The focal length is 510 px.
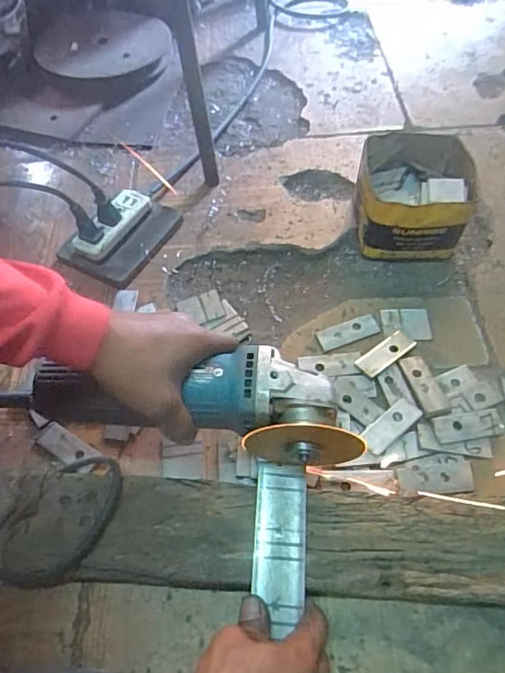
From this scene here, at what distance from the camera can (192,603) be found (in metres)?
0.415

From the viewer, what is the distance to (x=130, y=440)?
493 mm

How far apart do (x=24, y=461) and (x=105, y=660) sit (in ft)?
0.633

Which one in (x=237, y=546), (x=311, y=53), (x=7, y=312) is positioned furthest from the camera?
(x=311, y=53)

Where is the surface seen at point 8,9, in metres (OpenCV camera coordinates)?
(-0.388, -0.520, 0.808)

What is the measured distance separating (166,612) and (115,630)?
4.1 cm

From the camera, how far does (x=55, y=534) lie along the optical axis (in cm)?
41.2

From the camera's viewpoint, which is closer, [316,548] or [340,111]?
[316,548]

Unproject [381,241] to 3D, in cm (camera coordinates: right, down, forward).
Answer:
(14.8, -10.9, 58.4)

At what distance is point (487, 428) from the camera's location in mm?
473

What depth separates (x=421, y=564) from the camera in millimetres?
393

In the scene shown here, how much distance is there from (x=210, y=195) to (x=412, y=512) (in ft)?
1.524

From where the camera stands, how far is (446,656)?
38.6 centimetres

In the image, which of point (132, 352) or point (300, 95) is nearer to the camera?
point (132, 352)

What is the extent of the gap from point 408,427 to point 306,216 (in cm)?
30.5

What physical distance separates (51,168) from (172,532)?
55.3 centimetres

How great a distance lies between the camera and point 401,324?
1.815ft

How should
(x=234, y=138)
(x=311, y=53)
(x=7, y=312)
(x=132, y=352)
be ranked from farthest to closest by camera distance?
(x=311, y=53) > (x=234, y=138) > (x=132, y=352) > (x=7, y=312)

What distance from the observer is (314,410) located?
38.1cm

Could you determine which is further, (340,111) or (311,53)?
(311,53)

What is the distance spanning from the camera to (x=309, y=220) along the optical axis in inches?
25.43

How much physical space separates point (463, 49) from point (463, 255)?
19.09 inches

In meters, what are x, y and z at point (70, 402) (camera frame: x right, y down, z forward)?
(-0.144, 0.052, 0.403)
